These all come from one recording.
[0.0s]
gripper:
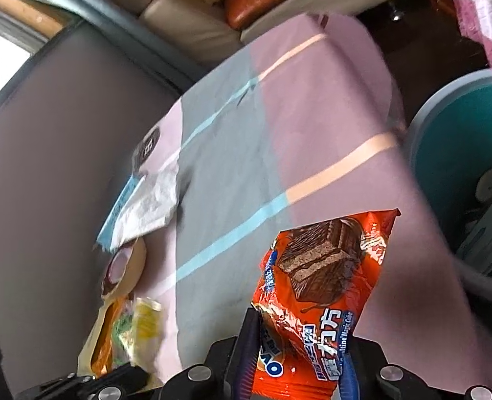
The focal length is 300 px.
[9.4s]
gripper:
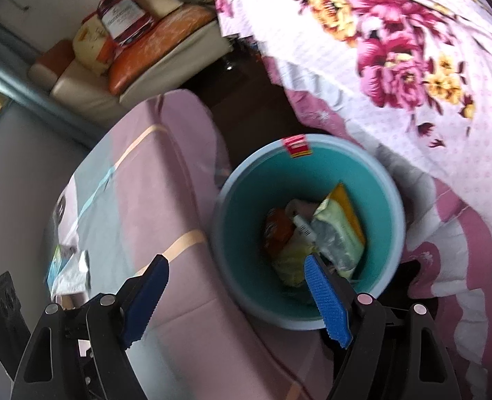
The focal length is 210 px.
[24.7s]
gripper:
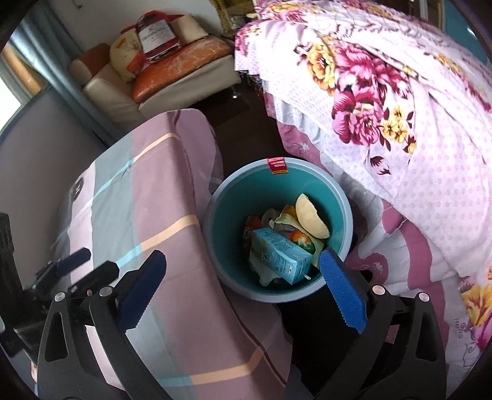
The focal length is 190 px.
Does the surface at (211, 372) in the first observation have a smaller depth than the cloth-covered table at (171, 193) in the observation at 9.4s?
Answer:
yes
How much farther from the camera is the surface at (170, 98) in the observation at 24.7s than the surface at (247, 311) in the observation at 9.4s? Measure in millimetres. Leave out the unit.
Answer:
720
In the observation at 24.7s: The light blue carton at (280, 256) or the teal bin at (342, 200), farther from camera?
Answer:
light blue carton
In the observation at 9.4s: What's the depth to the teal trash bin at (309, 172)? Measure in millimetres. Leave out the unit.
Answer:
322
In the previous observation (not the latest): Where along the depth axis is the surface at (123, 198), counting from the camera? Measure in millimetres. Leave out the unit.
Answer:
282
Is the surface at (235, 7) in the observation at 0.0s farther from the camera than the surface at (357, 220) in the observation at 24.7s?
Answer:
yes
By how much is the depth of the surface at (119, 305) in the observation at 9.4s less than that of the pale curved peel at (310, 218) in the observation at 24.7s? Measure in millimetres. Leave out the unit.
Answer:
254
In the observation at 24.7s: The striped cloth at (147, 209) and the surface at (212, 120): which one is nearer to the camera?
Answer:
striped cloth at (147, 209)
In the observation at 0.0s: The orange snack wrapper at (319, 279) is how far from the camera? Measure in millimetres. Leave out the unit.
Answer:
107
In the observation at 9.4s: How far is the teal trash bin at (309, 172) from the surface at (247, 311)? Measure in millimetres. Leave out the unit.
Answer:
222
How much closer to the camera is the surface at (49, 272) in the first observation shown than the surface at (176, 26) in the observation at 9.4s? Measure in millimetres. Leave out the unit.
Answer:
184
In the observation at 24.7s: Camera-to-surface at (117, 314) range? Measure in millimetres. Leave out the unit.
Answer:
53
